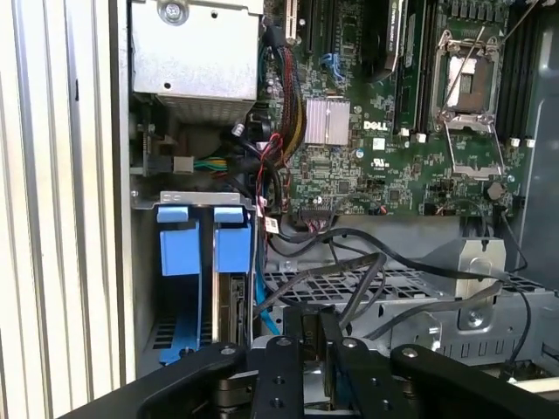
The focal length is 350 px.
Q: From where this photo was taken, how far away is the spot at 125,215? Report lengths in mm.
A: Estimated at 175 millimeters.
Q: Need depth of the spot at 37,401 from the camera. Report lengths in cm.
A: The camera is 33.3 centimeters from the spot at 37,401.
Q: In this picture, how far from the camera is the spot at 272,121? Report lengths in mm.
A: 325 millimeters.
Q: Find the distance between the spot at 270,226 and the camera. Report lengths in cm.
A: Looks like 29.3 centimeters.
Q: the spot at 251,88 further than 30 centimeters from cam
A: no
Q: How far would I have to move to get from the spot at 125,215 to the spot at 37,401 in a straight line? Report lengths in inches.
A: Approximately 11.3 inches.
